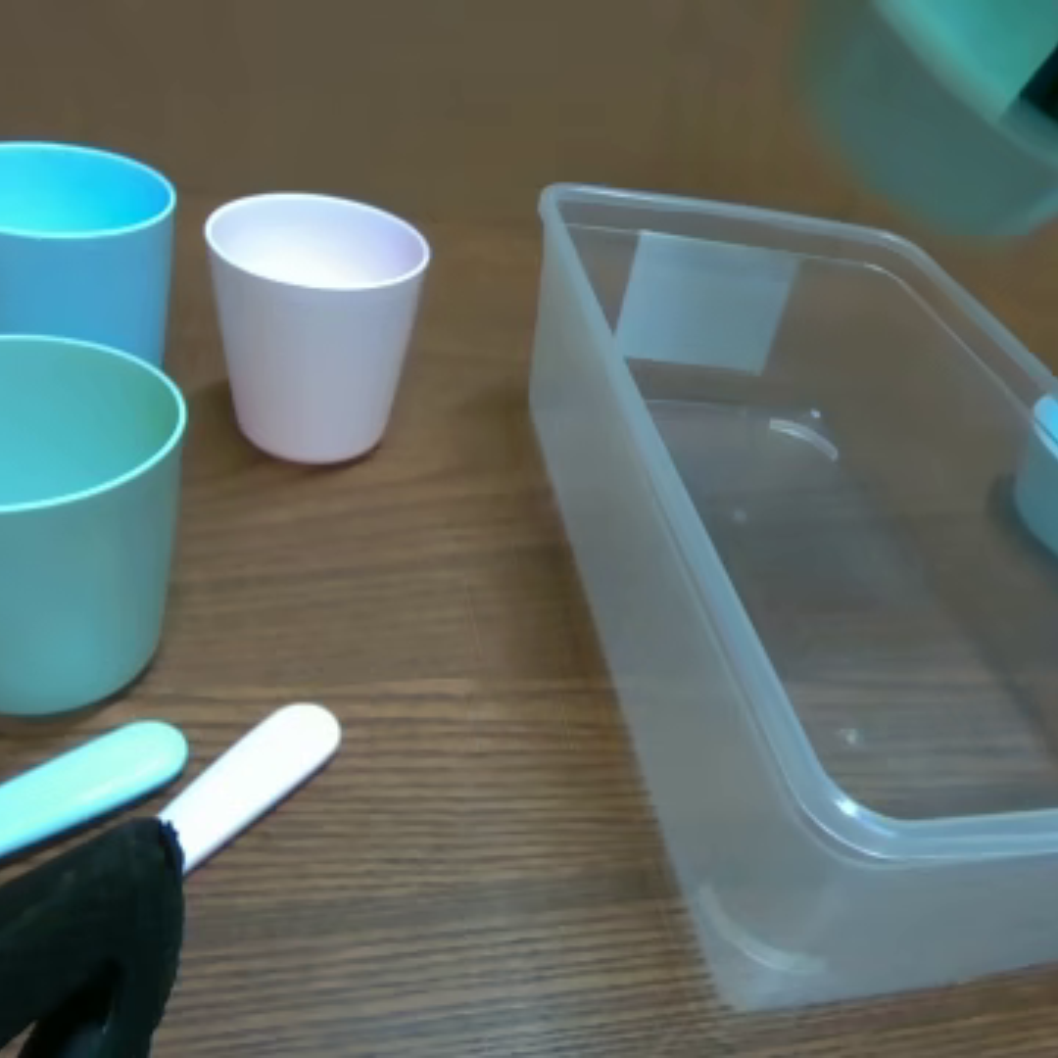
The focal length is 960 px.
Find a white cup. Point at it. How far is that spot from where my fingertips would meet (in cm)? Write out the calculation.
Where the fingertips would meet: pixel (646, 869), depth ≈ 9.5 cm
White cup: pixel (315, 260), depth ≈ 37.1 cm
Forward = object depth - fingertip depth = 37.1 - 9.5 = 27.6 cm
Right of the fingertips ≈ -13.2 cm
Down from the fingertips ≈ -14.0 cm
Straight-line distance = sqrt(forward^2 + right^2 + down^2) = sqrt(27.6^2 + (-13.2)^2 + (-14.0)^2) = 33.6 cm
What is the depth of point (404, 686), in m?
0.302
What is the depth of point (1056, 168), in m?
0.250
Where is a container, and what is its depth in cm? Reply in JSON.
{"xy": [909, 789], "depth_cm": 32.2}
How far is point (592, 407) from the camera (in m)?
0.330
